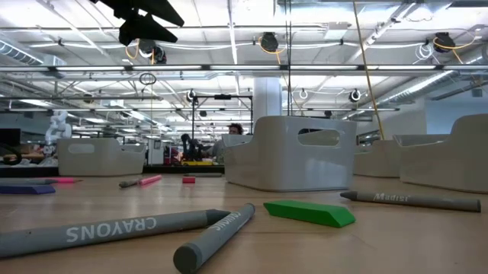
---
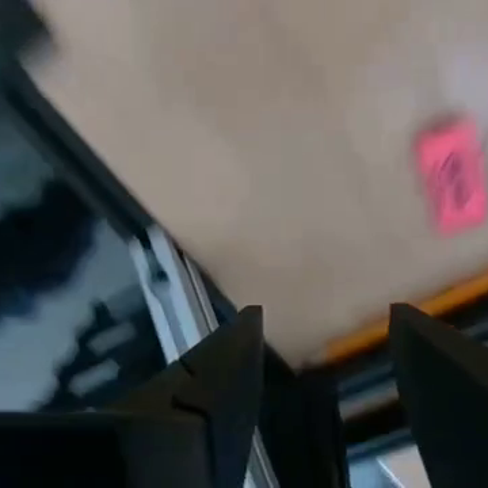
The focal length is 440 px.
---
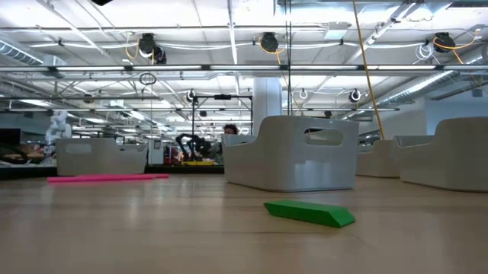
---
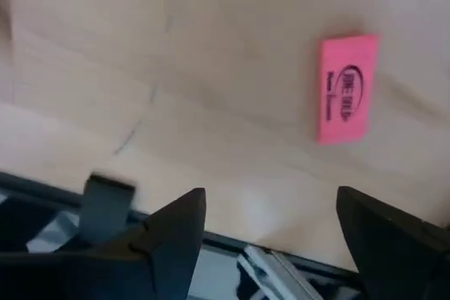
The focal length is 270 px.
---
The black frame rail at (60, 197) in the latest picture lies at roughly 16 cm from the camera.
